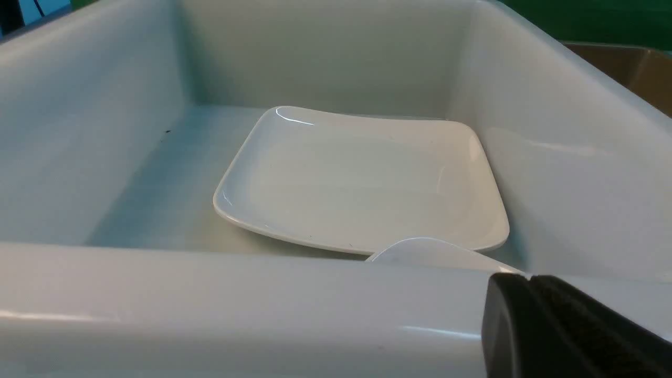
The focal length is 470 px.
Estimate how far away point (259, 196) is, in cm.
41.1
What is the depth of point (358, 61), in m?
0.554
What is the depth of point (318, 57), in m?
0.550
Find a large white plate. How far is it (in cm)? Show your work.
Location: (342, 182)
Endpoints: (227, 171), (499, 196)
Size in pixels = sqrt((499 - 227)^2 + (196 - 171)^2) = 273 px
Real size: about 24.5 cm
Depth = focal length * real size / size in pixels = 470 * 24.5 / 273 = 42.2 cm
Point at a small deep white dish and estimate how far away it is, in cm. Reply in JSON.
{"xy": [418, 251], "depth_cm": 32.1}
